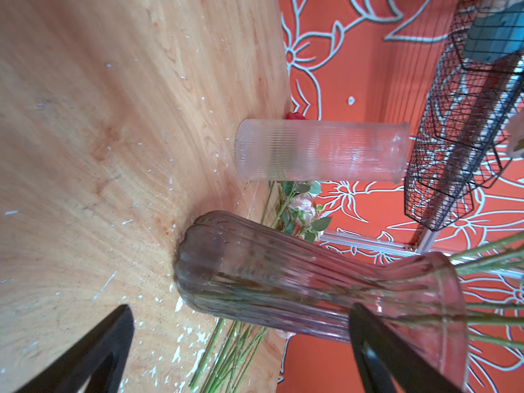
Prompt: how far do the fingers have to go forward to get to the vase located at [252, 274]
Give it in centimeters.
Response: About 7.9 cm.

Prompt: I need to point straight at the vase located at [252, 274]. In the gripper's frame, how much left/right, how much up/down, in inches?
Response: Move 0.5 in to the right and 2.4 in down.

